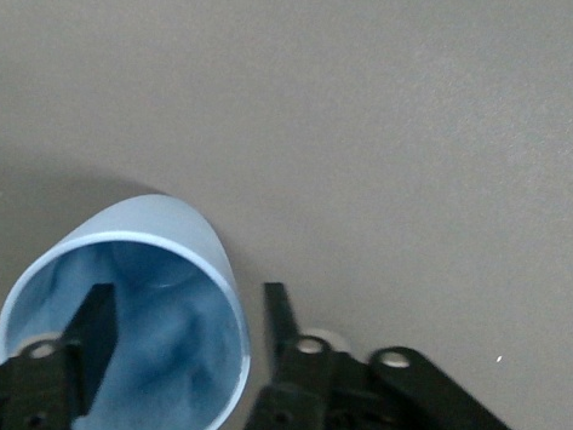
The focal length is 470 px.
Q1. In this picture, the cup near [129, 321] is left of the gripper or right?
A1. left

